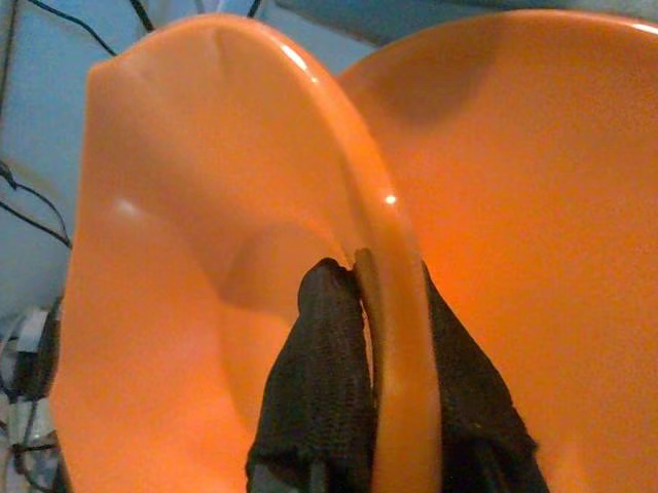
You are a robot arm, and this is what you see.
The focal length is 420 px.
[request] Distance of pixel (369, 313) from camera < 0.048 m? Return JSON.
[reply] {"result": false}
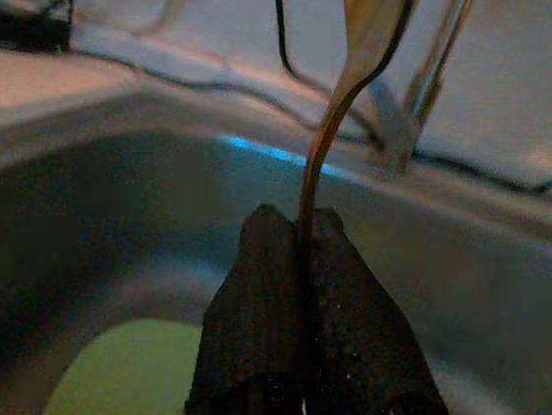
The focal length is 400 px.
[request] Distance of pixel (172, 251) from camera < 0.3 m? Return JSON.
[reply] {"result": false}
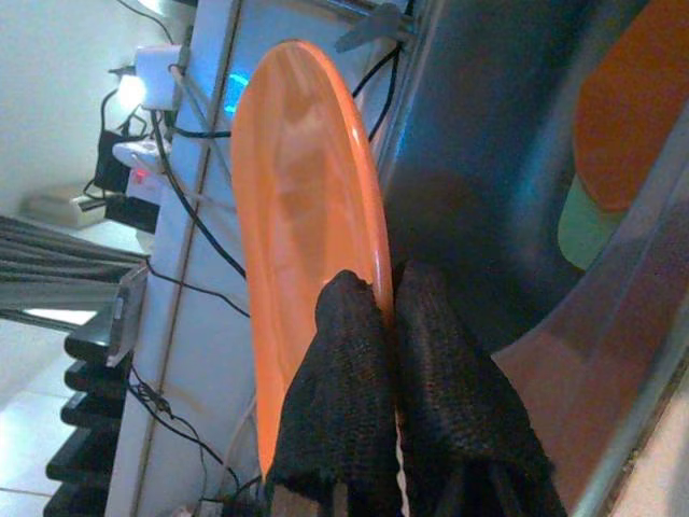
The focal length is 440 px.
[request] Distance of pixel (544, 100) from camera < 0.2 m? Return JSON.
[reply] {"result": false}
